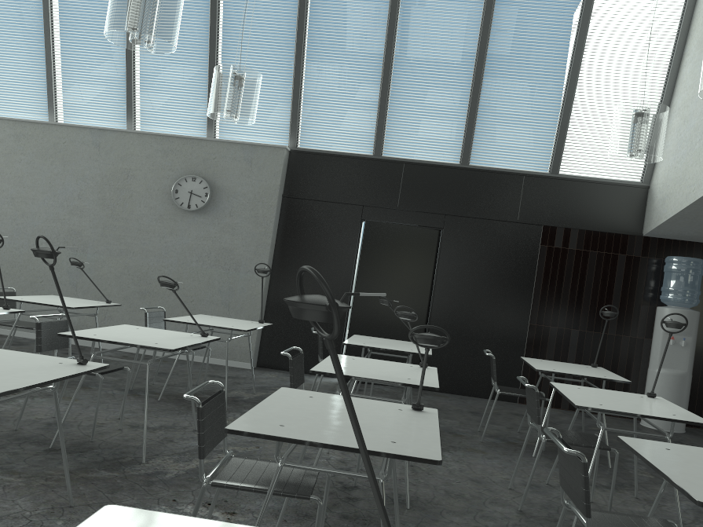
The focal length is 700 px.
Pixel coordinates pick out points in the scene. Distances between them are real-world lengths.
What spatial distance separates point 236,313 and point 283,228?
112cm

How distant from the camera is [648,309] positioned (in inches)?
297

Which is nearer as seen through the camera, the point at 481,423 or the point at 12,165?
the point at 481,423

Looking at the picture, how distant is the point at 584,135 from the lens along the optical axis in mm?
7532

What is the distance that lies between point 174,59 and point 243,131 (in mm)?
1119

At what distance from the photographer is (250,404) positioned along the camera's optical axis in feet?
19.4

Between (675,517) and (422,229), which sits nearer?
(675,517)

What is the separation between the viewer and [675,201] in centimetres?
668

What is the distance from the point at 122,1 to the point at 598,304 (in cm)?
590

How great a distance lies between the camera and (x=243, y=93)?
16.8 feet

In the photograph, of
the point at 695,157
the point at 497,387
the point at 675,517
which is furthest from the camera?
the point at 695,157

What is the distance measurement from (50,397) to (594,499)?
3.89 meters

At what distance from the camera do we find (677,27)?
7.13 meters

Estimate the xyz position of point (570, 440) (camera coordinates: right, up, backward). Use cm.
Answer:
(124, -100, -395)

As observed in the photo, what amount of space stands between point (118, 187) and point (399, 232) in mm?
3285

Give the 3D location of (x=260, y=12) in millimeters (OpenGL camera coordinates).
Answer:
(-1012, 2792, -7706)

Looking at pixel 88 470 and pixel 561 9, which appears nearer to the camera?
pixel 88 470

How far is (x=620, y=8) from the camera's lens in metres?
7.13

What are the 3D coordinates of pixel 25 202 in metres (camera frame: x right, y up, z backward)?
(-3.82, 0.72, -8.14)

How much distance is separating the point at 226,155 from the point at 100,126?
1.55 m

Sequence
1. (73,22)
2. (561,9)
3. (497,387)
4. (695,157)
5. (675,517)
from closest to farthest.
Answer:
1. (675,517)
2. (497,387)
3. (695,157)
4. (561,9)
5. (73,22)

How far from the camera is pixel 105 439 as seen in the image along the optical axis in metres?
4.30

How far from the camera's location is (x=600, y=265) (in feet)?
25.0
